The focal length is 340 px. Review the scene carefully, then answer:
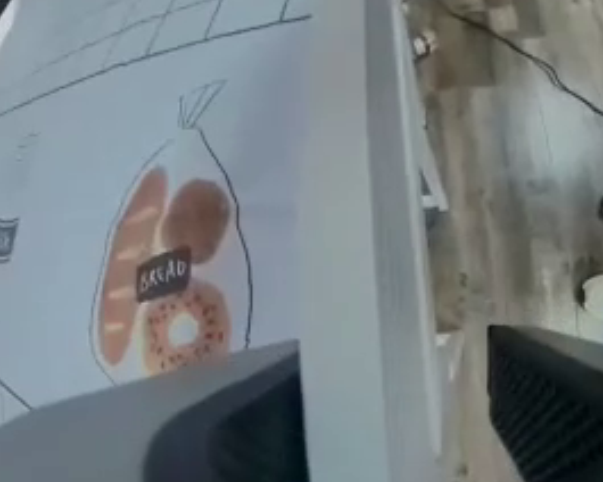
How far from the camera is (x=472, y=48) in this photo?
0.898 metres

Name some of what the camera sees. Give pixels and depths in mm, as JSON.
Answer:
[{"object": "rail", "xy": [362, 164], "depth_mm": 96}]

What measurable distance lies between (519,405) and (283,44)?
0.238m

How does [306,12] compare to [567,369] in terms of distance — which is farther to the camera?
[306,12]

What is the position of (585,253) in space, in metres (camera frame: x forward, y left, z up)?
(0.677, -0.695, -0.062)

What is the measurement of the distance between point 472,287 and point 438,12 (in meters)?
0.958

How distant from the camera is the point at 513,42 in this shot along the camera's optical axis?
83.4 cm

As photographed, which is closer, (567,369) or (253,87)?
(567,369)

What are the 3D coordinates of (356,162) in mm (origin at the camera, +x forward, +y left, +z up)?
(96, -15, 22)

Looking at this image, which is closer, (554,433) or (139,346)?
(554,433)

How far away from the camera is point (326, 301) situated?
9.4cm

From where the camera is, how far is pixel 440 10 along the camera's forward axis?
0.973 m

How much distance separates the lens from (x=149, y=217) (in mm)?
233

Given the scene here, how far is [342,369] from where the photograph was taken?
0.090 meters

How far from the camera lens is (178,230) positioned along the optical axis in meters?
0.217

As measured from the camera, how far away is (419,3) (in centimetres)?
101.6

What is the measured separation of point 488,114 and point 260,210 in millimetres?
924

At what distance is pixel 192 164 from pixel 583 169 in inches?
37.30
